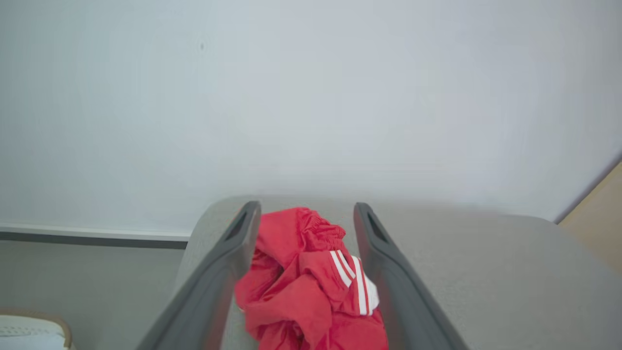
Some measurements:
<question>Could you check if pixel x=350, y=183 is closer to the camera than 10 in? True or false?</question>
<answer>false</answer>
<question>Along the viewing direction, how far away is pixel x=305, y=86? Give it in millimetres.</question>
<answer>Depth: 451 mm.</answer>
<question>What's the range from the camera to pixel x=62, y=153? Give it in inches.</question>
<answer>About 19.9 in.</answer>
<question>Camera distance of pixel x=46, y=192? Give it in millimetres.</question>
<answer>It's 563 mm away.</answer>
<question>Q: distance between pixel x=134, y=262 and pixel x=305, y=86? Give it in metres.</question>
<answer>The distance is about 0.684 m.</answer>
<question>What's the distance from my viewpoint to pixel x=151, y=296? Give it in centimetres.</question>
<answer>I'd say 61.8 cm.</answer>
